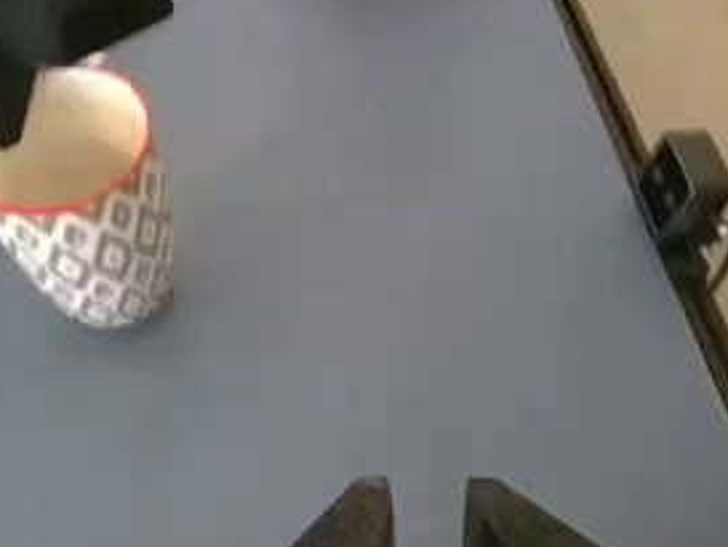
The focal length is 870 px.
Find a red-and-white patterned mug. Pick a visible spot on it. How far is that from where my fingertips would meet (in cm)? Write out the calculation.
Where the fingertips would meet: at (431, 514), depth ≈ 11.0 cm
Red-and-white patterned mug: at (105, 209), depth ≈ 37.2 cm
Ahead = object depth - fingertip depth = 37.2 - 11.0 = 26.2 cm
Right of the fingertips ≈ -11.6 cm
Down from the fingertips ≈ -8.5 cm
Total distance = sqrt(ahead^2 + right^2 + down^2) = sqrt(26.2^2 + (-11.6)^2 + (-8.5)^2) = 29.9 cm
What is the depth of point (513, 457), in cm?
44.1
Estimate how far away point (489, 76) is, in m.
0.563
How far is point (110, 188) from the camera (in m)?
0.365
